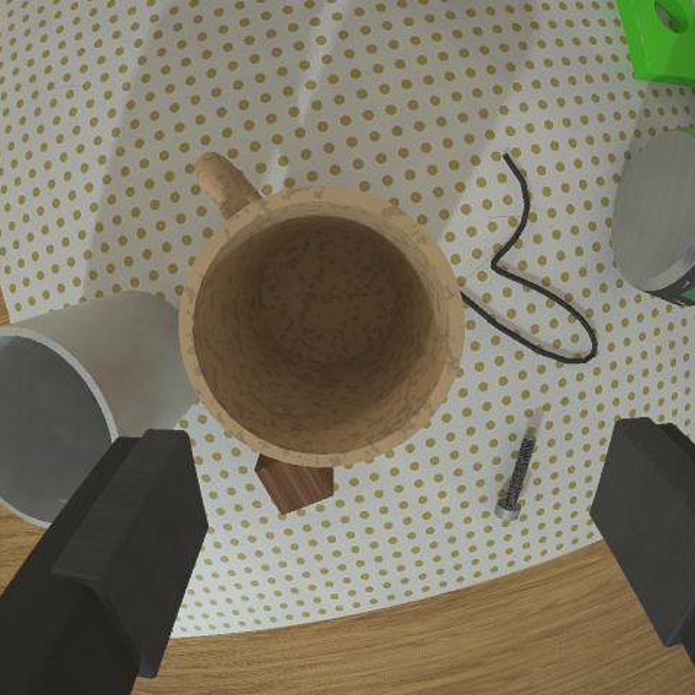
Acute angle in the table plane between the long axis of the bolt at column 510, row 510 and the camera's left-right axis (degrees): 81
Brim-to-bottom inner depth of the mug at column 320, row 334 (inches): 3.7
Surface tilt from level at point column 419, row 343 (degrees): 87
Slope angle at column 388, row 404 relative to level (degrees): 87
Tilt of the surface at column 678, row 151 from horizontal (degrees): 90
